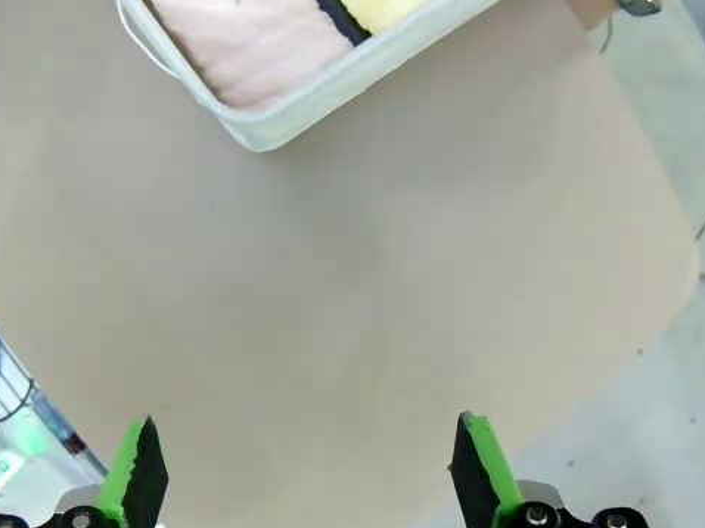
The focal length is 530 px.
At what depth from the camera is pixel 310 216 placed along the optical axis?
0.43 metres

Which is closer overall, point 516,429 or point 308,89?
point 308,89

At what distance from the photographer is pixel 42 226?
1.316 ft

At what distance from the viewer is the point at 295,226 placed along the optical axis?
42.9 cm

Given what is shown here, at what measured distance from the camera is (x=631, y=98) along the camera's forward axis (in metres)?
1.42

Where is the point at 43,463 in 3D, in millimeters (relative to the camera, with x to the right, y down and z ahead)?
(-377, 247, 549)

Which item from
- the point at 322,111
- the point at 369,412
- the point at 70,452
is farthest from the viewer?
the point at 70,452

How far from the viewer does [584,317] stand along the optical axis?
1.555 ft

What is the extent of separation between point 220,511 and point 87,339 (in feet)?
0.66

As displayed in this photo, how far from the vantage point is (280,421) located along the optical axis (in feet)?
1.48

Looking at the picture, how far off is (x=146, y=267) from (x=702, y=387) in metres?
2.00

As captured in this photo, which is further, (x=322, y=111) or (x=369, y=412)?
(x=369, y=412)

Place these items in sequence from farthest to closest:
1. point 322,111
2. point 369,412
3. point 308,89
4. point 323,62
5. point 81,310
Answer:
point 369,412, point 81,310, point 322,111, point 323,62, point 308,89

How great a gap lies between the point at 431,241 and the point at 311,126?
0.14 meters

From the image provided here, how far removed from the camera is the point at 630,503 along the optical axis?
1697 mm

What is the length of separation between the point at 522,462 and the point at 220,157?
4.992 ft

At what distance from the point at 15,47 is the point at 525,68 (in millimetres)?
449

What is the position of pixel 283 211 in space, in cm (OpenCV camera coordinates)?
(-5.5, -4.2, 42.6)

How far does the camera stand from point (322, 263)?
1.430ft

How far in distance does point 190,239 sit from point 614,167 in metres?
0.39

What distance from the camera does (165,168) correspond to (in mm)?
409

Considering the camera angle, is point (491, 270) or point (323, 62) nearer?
point (323, 62)

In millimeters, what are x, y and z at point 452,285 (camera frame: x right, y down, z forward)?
(85, 18, 452)
